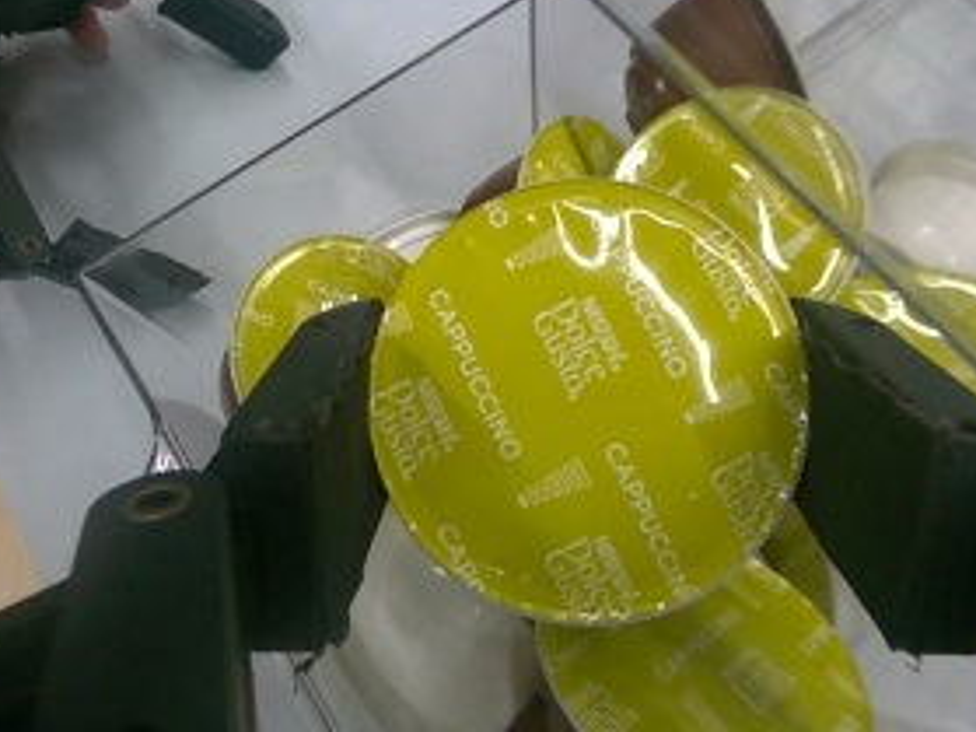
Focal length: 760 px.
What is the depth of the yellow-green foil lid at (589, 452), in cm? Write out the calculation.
Physical span ≈ 5.0 cm
Edge pixels: (589, 180), (589, 621)
Apparent span = 621 - 180 = 441 px
Distance from the camera = focal length × physical span / apparent span = 760 × 5.0 / 441 = 8.6 cm
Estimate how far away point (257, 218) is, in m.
0.254
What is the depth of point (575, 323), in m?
0.088
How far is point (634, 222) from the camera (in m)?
0.088
